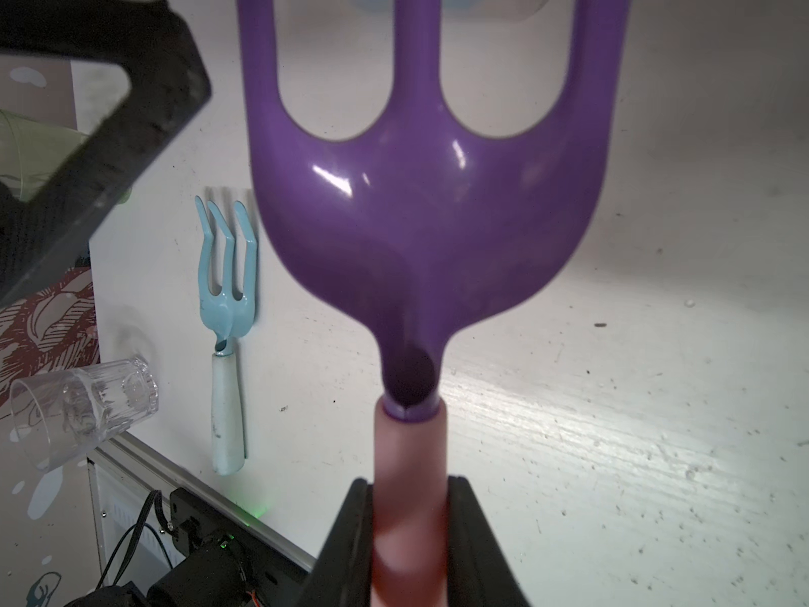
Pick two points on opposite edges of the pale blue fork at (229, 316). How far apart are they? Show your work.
True size ≈ 19.9 cm
Opposite edges: (225, 222), (237, 471)
Size in the image = √((237 - 225)² + (471 - 222)²) = 249 px
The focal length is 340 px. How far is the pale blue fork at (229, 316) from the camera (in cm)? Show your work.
Distance from the camera = focal length × true size / size in the image = 340 × 19.9 / 249 = 27.2 cm
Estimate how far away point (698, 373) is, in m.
0.153
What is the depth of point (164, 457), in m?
0.386
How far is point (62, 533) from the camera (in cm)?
46.6
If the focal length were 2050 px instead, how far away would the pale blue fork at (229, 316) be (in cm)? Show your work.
Distance from the camera = focal length × true size / size in the image = 2050 × 19.9 / 249 = 163.8 cm
